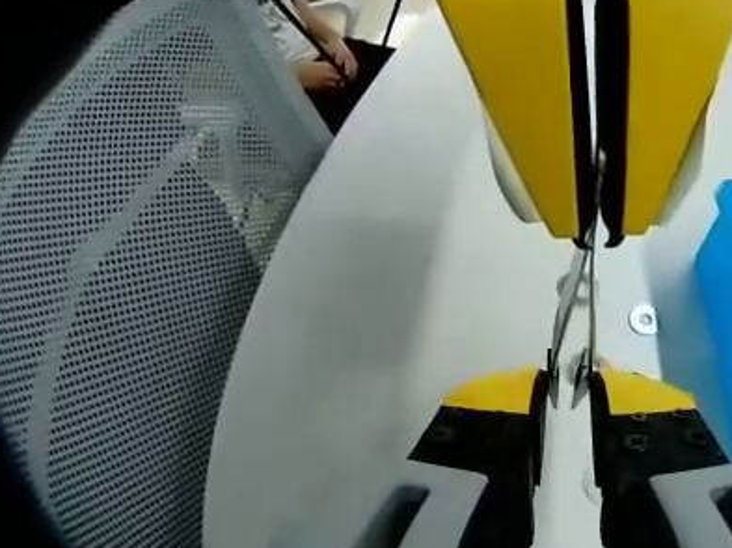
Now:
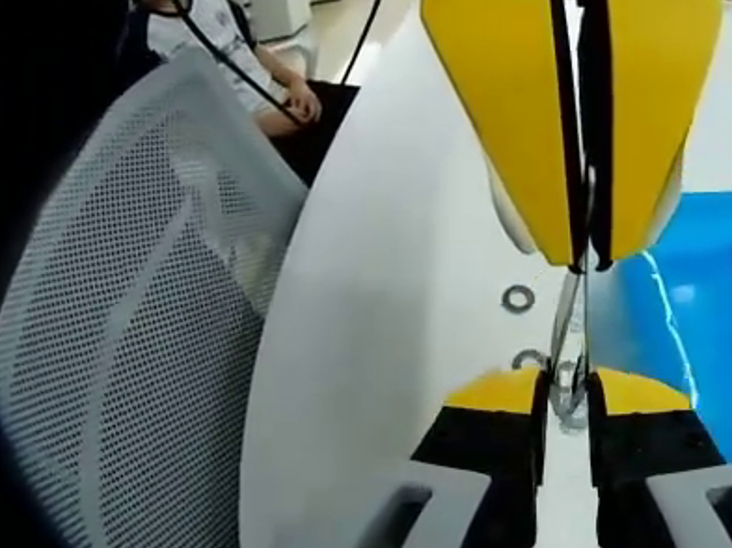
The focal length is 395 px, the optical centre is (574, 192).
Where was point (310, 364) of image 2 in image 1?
[303, 339]
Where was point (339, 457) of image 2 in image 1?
[327, 461]
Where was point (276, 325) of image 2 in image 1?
[272, 283]
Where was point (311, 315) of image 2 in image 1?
[314, 280]
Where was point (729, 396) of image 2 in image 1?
out of view
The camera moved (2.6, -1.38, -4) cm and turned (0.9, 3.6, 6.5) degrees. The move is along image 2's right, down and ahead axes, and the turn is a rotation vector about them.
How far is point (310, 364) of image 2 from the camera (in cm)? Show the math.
Same point in image 1: (303, 339)
Lens distortion: too large to triangulate
Depth ≈ 17.1 cm
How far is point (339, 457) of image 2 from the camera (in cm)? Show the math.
Same point in image 1: (327, 461)
Lens distortion: too large to triangulate
Depth ≈ 13.8 cm
